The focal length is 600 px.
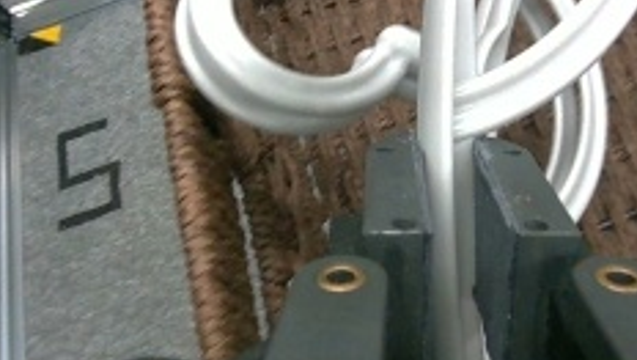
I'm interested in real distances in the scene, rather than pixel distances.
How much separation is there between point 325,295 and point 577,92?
0.514ft

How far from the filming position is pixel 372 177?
9.3cm

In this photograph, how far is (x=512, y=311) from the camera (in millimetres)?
77

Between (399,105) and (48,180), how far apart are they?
1027 mm

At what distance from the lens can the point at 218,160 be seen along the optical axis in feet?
0.560

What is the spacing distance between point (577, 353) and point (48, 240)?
1139 mm

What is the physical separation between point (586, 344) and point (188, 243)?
0.101m

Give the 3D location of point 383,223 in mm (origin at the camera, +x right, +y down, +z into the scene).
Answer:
(9, 6, 82)

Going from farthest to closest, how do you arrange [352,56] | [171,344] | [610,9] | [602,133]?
1. [171,344]
2. [352,56]
3. [602,133]
4. [610,9]

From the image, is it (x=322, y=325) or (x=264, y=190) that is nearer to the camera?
(x=322, y=325)

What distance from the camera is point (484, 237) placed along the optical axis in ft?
0.295

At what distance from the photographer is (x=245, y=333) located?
0.481 feet

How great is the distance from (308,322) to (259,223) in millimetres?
132

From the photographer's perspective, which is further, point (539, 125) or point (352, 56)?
point (352, 56)

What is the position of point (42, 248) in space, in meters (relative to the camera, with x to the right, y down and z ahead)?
(-0.464, 0.115, 1.090)

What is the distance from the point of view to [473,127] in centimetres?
10.2

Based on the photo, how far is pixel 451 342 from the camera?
0.098 meters

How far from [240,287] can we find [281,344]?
90mm

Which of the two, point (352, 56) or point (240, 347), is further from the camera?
point (352, 56)

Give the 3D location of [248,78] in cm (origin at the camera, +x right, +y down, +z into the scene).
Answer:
(-1.8, -2.6, 15.6)

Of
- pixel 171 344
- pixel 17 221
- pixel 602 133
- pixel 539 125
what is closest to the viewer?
pixel 602 133

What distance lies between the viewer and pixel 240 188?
20.5cm

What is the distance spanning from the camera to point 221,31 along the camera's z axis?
0.160 metres
